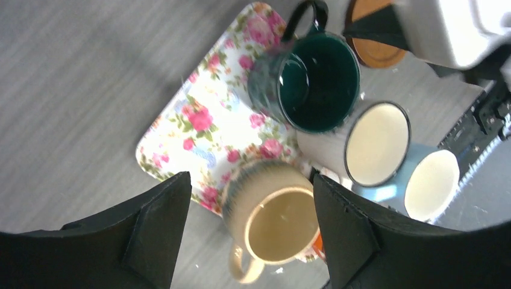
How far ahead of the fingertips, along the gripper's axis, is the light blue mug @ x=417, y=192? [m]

About 0.059 metres

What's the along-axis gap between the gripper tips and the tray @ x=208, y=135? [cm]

About 11.3 centimetres

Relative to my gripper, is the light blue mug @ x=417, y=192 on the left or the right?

Right

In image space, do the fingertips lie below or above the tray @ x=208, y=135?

Below

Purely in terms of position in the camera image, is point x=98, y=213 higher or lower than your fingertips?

Lower

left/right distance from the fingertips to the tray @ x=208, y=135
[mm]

Left: 50 millimetres

